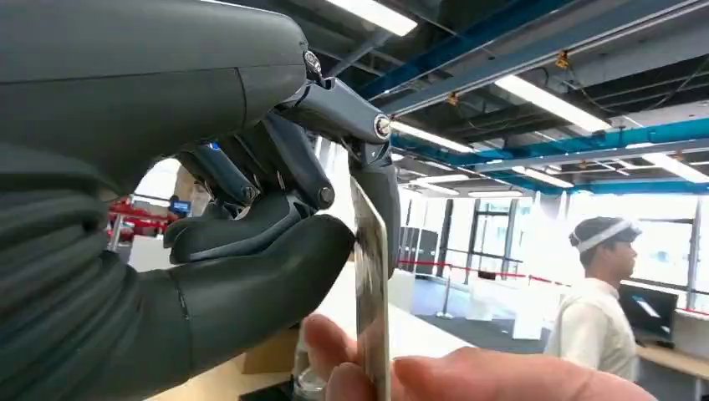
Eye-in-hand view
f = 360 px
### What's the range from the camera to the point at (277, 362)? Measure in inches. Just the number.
35.1

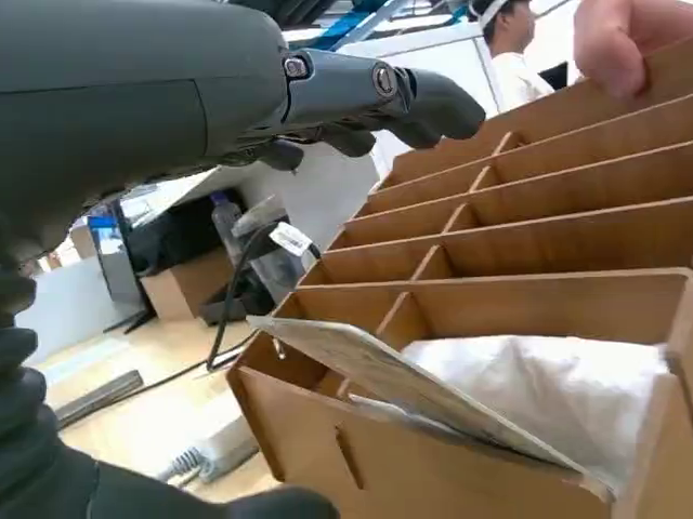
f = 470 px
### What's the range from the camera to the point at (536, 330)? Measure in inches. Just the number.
5.2

